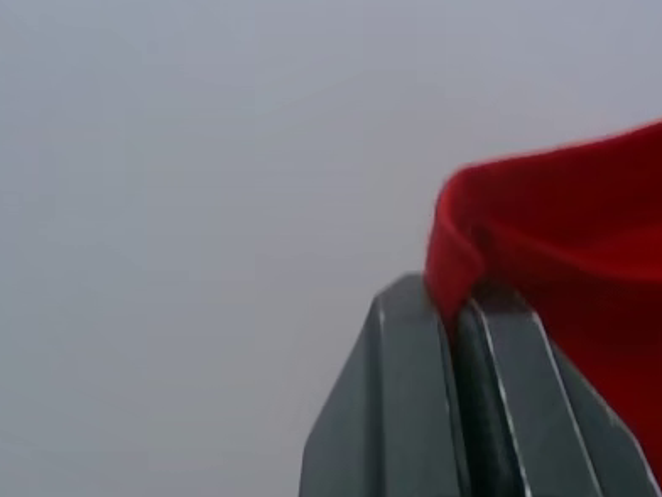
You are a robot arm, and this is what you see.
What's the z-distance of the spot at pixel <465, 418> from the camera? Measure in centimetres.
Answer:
The camera is 7.2 cm from the spot at pixel <465, 418>.
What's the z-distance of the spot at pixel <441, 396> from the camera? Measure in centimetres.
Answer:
The camera is 6.7 cm from the spot at pixel <441, 396>.
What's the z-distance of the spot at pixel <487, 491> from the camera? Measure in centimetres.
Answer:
The camera is 6.4 cm from the spot at pixel <487, 491>.
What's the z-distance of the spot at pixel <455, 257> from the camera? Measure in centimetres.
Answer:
The camera is 8.9 cm from the spot at pixel <455, 257>.
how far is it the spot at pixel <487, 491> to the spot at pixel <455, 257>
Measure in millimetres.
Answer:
Straight line: 34 mm.
